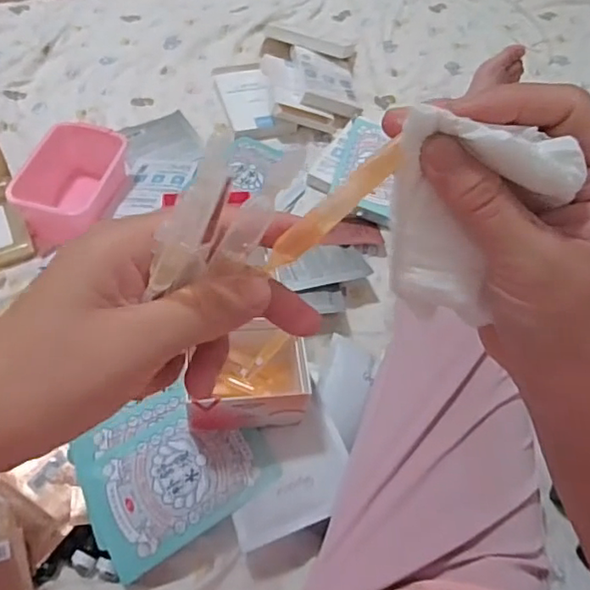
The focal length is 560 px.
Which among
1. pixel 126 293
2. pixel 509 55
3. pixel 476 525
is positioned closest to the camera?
pixel 126 293

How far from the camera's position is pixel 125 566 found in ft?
1.762

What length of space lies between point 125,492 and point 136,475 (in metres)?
0.017

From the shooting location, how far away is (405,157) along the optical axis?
19.1 cm

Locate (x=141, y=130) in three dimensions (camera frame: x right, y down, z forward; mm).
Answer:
(-248, -268, 862)

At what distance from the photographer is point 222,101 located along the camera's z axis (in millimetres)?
909

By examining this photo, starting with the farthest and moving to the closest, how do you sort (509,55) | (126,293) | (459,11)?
(459,11), (509,55), (126,293)

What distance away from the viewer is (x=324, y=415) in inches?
23.97

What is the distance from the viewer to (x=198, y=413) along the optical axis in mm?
535

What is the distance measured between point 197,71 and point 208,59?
41 mm

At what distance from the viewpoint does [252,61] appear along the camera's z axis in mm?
990

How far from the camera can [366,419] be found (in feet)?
1.967

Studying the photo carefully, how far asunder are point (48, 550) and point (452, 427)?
0.384 meters

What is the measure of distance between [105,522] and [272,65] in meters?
0.740

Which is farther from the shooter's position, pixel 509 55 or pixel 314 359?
pixel 509 55

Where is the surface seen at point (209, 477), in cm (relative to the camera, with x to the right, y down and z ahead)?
(-8.5, 17.2, 57.3)

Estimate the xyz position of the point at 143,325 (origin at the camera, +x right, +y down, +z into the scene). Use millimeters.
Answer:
(-46, 8, 171)

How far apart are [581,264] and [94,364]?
155 mm

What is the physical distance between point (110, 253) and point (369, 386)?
1.611 ft

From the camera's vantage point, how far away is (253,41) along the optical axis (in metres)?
1.022

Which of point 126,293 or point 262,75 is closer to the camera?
point 126,293

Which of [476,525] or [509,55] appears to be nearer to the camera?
[476,525]

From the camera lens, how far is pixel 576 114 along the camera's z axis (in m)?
0.175
